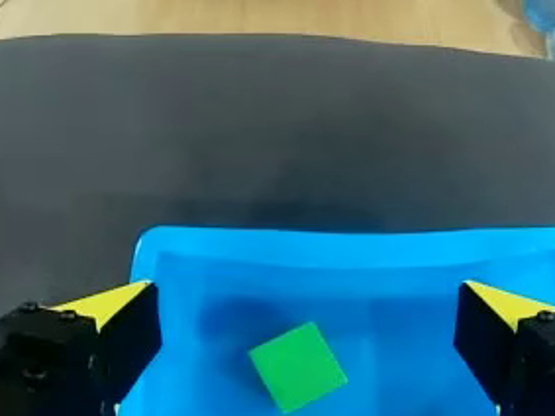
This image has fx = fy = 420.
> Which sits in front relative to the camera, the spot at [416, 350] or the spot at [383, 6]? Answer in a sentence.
The nearer one is the spot at [416, 350].
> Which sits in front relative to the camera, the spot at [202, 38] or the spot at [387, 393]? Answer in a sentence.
The nearer one is the spot at [387, 393].
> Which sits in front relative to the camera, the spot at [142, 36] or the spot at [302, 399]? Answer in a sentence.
The nearer one is the spot at [302, 399].
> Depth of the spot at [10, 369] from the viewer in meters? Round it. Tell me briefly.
0.06 m or so.
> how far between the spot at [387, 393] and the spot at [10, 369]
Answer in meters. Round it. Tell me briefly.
Around 0.16 m.
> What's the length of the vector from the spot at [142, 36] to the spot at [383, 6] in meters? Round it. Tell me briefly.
1.26 m or so.
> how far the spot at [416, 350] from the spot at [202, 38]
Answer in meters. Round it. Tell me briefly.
Just about 0.24 m.
